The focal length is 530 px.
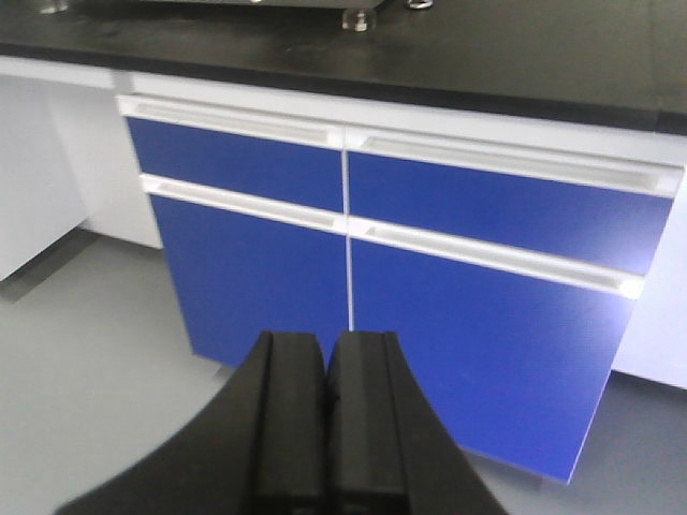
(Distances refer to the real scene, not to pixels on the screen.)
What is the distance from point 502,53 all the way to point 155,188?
1.947 feet

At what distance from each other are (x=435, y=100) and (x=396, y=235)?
0.707 feet

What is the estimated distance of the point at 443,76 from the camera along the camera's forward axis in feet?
2.108

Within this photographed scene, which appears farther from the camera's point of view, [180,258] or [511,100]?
[180,258]

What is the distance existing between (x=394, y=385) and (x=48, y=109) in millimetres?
1562

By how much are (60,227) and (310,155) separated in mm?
1151

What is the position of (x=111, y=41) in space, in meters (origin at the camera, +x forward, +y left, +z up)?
(0.853, 0.352, 0.308)

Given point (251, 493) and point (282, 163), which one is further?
point (282, 163)

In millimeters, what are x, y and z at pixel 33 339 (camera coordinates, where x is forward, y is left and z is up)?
(1479, 824, -295)

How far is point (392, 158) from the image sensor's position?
0.687m

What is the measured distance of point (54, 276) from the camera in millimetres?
1675

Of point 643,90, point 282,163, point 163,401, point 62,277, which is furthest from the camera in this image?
point 62,277

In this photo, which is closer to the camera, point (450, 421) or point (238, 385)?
point (238, 385)

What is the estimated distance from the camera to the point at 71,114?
1404mm

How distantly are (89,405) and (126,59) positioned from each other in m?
0.894

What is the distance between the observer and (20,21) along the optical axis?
100.4cm

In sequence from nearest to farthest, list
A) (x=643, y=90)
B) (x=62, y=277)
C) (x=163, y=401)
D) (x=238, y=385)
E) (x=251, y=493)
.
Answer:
1. (x=251, y=493)
2. (x=238, y=385)
3. (x=643, y=90)
4. (x=163, y=401)
5. (x=62, y=277)

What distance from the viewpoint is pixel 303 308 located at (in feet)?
2.907

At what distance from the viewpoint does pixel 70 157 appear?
1520mm

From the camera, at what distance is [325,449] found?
0.082 m

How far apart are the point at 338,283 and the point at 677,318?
692 mm

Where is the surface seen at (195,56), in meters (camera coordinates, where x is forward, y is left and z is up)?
(0.765, 0.194, 0.255)

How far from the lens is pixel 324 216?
0.797 meters
